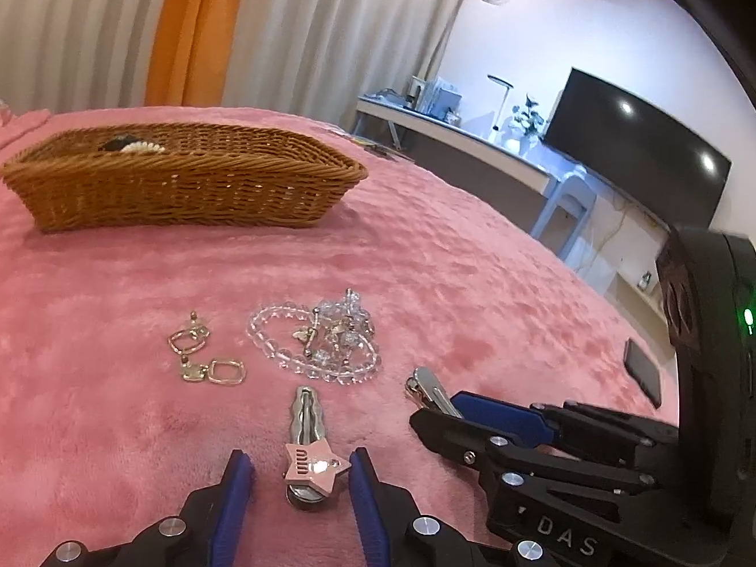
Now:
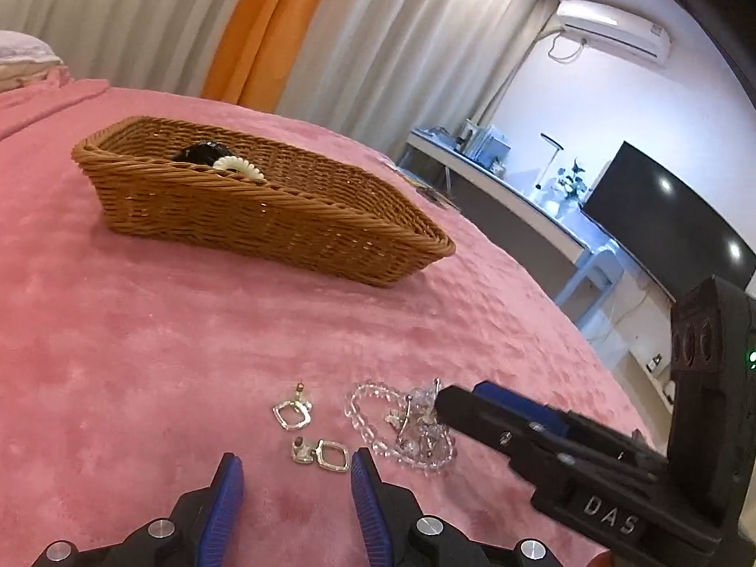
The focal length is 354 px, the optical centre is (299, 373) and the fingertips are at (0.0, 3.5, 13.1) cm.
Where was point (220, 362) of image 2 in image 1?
[124, 310]
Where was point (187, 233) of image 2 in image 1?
[107, 217]
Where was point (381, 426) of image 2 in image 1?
[287, 341]
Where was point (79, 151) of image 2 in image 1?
[0, 169]
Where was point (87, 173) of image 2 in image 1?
[10, 186]
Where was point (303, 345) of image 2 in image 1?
[206, 283]
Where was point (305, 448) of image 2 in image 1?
[194, 366]
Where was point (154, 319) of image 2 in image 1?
[70, 290]
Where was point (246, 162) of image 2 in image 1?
[149, 143]
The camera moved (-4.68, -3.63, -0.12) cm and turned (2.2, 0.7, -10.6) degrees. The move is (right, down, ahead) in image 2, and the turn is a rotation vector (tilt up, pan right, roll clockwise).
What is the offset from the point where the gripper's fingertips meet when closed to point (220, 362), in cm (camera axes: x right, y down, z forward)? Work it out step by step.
Same point in image 1: (124, 310)
Lens distortion: too large to triangulate
Estimated depth ≈ 16.1 cm
Right of the camera = (x - centre x) * depth / focal length = (220 - 299) * 16.1 / 354 = -3.6 cm
Down from the camera = (y - centre y) * depth / focal length = (362 - 373) * 16.1 / 354 = -0.5 cm
Offset = (right, down, depth) - fingertips = (-3.6, -0.5, 16.1) - (0.0, 3.5, 13.1) = (-3.6, -4.0, 3.0) cm
Is that point where the fingertips would close? no
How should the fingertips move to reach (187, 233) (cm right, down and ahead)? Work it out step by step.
Same point in image 1: (107, 217)
Lens distortion: too large to triangulate
Estimated depth ≈ 21.7 cm
Right of the camera ≈ -7.5 cm
Down from the camera ≈ -9.5 cm
Offset = (right, down, depth) - fingertips = (-7.5, -9.5, 21.7) - (0.0, 3.5, 13.1) = (-7.5, -13.0, 8.6) cm
Is that point where the fingertips would close? no
